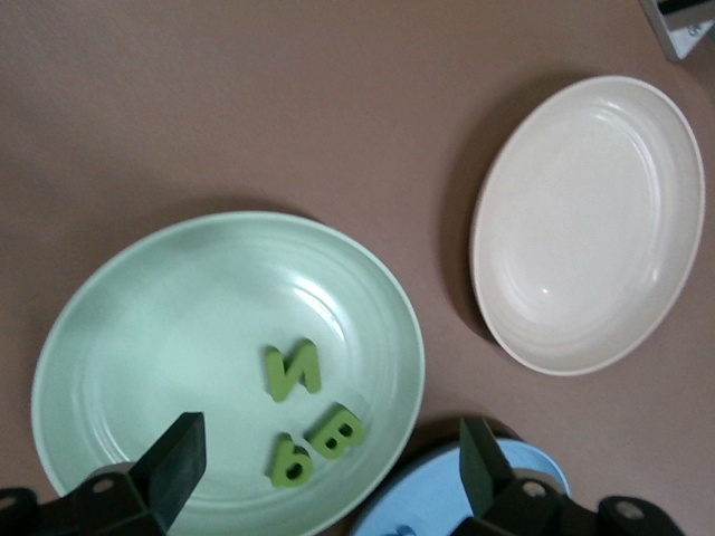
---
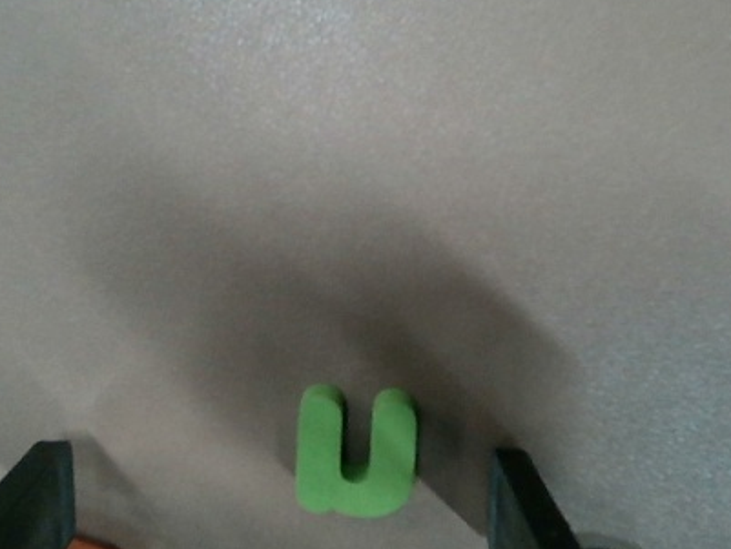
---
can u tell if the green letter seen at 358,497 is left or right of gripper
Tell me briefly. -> Hmm, right.
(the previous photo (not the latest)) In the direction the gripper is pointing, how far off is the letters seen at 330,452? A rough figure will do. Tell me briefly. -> 10cm from the fingertips.
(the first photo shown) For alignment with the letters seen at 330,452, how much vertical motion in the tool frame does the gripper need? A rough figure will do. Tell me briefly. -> 6cm down in the wrist view.
